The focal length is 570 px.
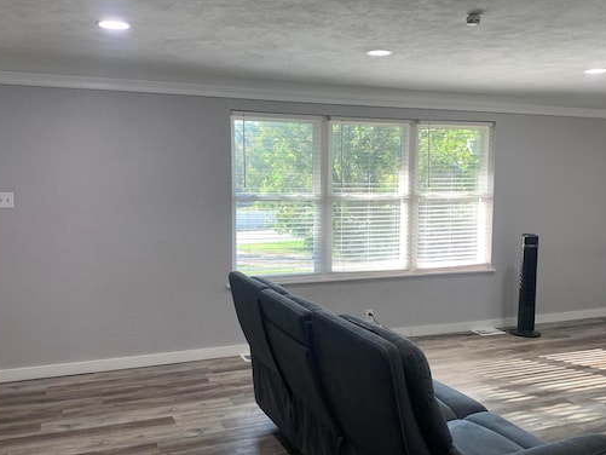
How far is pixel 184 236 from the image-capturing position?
4668 mm

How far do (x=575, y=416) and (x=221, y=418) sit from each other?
2.23m

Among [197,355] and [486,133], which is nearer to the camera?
[197,355]

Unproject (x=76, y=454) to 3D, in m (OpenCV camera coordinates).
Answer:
(-1.24, 1.24, 3.08)

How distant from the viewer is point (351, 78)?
4718mm

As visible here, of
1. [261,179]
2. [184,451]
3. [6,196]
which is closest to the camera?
[184,451]

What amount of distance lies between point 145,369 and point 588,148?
5021 mm

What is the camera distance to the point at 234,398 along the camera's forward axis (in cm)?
387

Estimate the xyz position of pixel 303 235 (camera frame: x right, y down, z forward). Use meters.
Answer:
(0.00, 0.07, 5.12)

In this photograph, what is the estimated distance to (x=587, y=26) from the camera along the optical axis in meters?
3.15

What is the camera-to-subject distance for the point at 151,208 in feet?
15.0

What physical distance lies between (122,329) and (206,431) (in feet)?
4.94

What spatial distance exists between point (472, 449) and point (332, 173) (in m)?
3.25

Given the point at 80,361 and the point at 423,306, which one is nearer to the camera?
the point at 80,361

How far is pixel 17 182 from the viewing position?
419 centimetres

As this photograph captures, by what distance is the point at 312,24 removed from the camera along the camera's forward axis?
314 cm

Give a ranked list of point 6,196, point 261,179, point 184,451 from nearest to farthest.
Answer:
point 184,451, point 6,196, point 261,179

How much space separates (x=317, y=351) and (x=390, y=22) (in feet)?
6.11

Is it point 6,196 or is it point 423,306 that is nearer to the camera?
point 6,196

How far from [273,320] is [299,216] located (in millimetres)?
2499

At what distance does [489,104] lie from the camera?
5.59 meters

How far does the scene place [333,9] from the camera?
2.87 metres

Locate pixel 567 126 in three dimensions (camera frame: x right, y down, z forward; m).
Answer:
(2.80, -1.07, 5.96)
